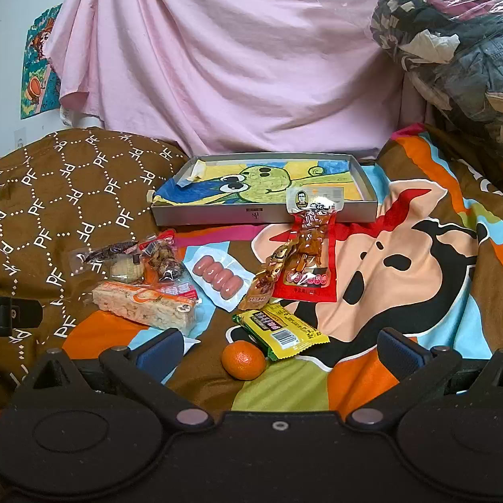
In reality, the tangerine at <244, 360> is 39 millimeters wide.
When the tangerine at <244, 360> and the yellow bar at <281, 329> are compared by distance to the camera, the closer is the tangerine.
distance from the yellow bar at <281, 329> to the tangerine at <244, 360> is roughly 54 millimeters
